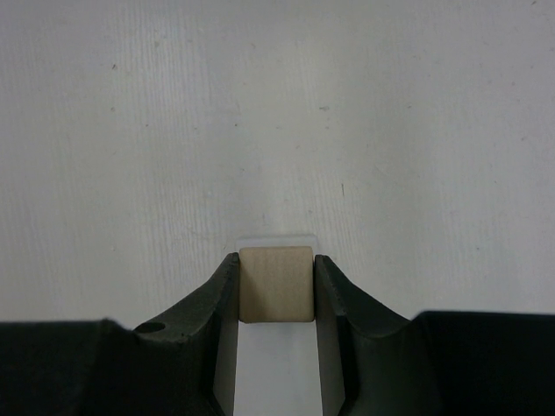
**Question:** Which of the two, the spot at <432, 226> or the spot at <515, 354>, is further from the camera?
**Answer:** The spot at <432, 226> is further away.

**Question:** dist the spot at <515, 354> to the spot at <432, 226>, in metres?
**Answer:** ~0.245 m

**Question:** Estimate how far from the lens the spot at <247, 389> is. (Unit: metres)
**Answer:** About 0.253 m.

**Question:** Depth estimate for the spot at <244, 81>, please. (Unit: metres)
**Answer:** About 0.258 m from the camera.

